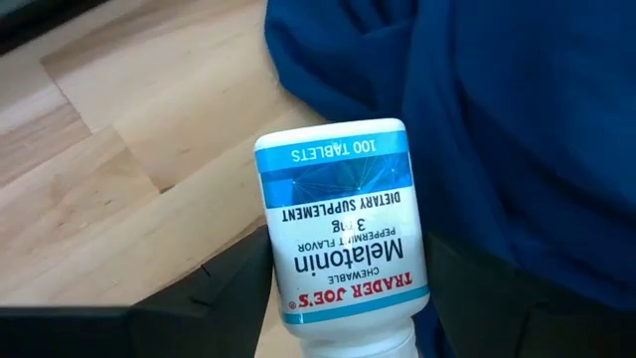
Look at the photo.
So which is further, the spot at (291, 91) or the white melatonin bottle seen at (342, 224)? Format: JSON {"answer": "spot at (291, 91)"}
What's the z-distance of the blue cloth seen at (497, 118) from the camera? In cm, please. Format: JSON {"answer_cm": 10.2}
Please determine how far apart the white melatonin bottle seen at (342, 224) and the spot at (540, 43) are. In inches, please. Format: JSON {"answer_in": 3.0}
